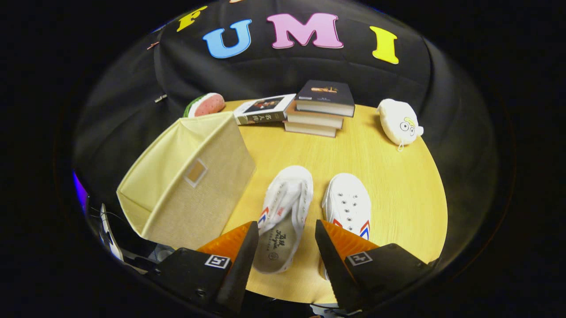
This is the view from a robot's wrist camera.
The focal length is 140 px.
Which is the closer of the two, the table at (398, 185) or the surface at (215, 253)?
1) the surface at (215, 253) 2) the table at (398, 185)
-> 1)
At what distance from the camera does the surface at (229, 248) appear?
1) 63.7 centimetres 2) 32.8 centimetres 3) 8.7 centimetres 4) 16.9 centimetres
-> 3)
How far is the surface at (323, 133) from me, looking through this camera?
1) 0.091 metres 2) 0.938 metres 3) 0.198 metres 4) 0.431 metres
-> 4)
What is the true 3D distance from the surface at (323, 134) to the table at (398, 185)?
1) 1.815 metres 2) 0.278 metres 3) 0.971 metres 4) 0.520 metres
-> 2)
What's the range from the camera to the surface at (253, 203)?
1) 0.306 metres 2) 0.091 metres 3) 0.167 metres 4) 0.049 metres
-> 1)
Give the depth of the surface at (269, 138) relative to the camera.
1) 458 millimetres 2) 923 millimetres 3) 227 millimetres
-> 1)
